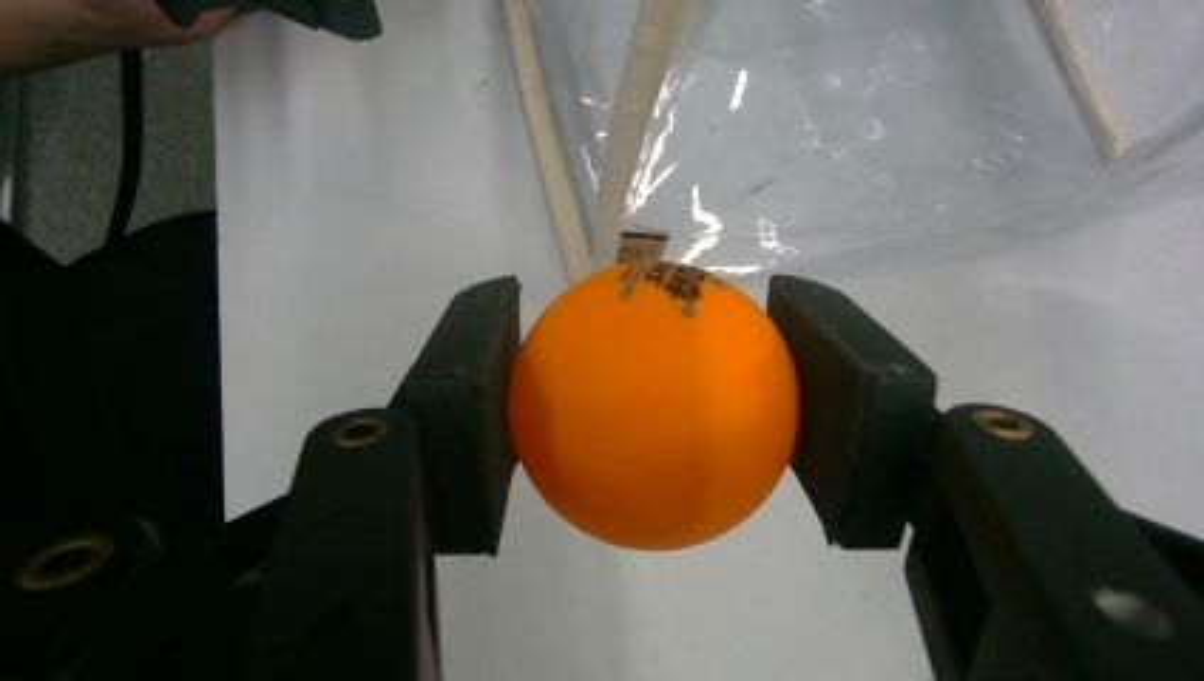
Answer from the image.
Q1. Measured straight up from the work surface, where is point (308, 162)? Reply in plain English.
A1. It's 0 millimetres up.

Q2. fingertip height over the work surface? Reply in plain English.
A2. The tips are 145 millimetres up.

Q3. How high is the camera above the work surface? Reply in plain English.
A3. The camera is at 256 millimetres.

